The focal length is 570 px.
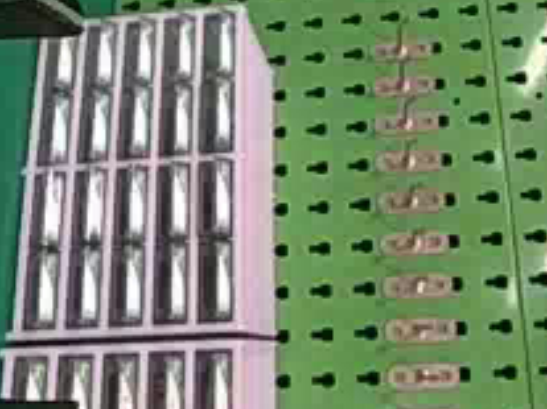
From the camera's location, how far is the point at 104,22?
24.46 inches

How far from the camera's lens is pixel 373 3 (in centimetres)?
73.9

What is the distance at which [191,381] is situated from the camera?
0.501 meters

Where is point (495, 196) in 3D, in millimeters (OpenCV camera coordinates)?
(264, -10, 651)

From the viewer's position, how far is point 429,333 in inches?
24.24

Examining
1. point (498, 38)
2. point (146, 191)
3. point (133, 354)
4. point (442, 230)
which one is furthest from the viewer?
point (498, 38)

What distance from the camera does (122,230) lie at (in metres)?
0.562

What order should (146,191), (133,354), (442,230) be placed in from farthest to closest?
(442,230)
(146,191)
(133,354)

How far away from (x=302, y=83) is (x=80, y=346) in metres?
0.403

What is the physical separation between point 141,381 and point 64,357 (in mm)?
76

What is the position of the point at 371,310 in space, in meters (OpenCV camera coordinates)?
(0.112, 0.120, 0.638)

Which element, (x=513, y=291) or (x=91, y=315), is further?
(x=513, y=291)

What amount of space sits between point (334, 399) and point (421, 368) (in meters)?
0.102

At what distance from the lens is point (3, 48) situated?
0.583 meters

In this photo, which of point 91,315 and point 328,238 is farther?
point 328,238

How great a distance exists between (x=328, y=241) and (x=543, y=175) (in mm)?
263

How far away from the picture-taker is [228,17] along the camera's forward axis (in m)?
0.595

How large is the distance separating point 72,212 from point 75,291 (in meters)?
0.076

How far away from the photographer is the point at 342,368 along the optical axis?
62.8 centimetres

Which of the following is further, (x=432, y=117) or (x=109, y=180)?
(x=432, y=117)

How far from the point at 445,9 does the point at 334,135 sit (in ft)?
0.727

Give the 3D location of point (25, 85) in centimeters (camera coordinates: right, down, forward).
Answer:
(-24.7, -12.0, 61.3)

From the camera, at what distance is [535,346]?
0.590 metres
